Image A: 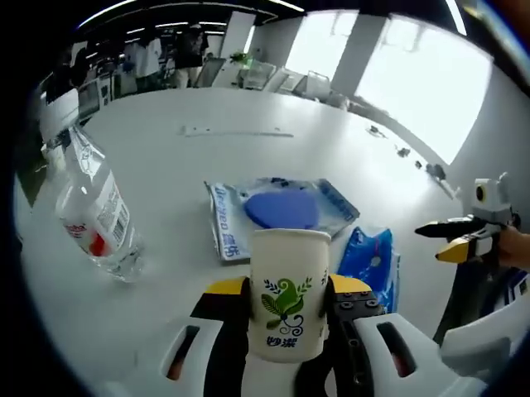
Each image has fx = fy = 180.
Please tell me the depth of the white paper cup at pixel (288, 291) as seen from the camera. roughly 0.084m
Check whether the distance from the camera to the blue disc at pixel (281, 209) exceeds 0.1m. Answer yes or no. yes
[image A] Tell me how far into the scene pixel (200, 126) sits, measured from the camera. roughly 0.372m
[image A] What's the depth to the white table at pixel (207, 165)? roughly 0.279m
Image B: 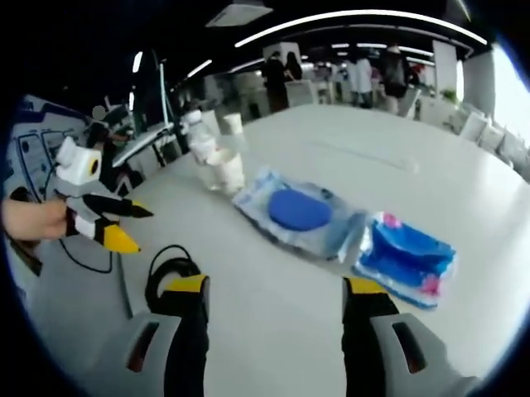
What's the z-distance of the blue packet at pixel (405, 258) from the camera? roughly 0.159m
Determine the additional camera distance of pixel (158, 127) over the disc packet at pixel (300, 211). roughly 0.246m
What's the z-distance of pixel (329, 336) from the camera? roughly 0.132m
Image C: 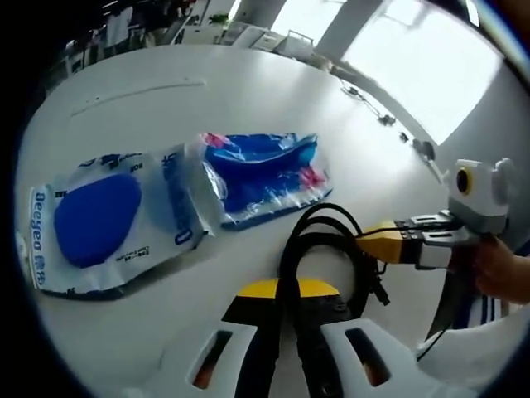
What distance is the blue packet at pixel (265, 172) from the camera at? roughly 0.167m
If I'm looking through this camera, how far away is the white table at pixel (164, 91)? roughly 0.204m
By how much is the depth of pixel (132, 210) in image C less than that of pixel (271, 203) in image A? 0.139m
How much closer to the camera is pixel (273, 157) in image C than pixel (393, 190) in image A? 0.268m
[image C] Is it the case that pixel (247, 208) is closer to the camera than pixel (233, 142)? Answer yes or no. yes
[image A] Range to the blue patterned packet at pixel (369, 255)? roughly 0.223m
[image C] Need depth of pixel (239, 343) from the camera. roughly 0.048m
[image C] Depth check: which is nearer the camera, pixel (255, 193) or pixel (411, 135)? pixel (255, 193)
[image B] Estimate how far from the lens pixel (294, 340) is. roughly 0.137m
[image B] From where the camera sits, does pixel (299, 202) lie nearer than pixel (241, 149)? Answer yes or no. yes
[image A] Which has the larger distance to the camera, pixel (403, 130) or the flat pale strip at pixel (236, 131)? pixel (403, 130)
